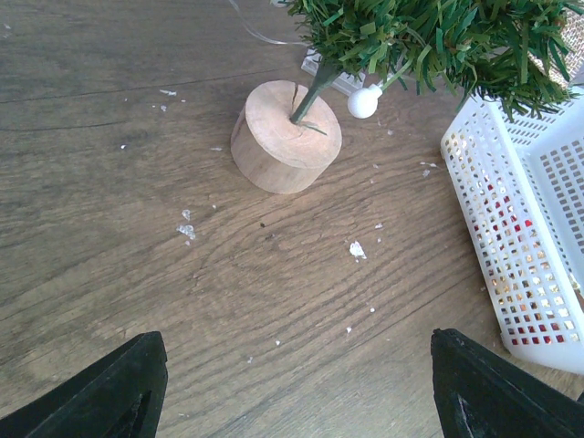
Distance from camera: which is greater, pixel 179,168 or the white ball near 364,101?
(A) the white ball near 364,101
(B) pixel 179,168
B
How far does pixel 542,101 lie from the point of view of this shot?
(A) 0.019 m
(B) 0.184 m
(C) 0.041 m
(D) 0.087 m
B
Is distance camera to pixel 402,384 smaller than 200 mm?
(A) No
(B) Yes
A
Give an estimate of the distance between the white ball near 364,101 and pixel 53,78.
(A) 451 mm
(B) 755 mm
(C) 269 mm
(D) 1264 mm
C
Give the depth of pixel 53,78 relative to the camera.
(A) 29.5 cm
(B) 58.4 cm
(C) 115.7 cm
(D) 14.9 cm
A
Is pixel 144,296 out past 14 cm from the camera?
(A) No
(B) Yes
B
